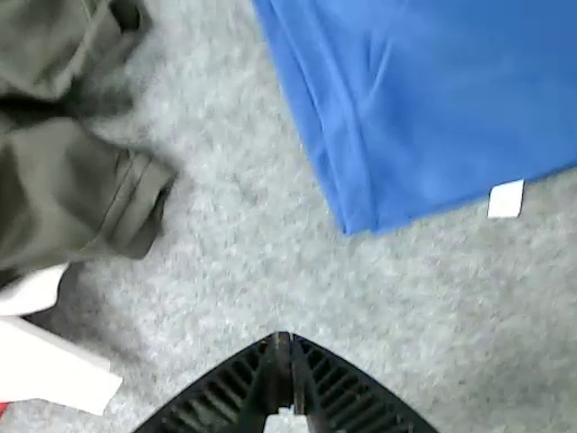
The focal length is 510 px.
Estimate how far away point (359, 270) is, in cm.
25.2
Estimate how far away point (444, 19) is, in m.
0.21
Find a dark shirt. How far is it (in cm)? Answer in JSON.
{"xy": [55, 169], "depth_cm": 20.9}
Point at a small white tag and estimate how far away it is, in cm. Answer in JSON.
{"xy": [504, 199], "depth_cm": 23.7}
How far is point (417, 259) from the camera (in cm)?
24.9
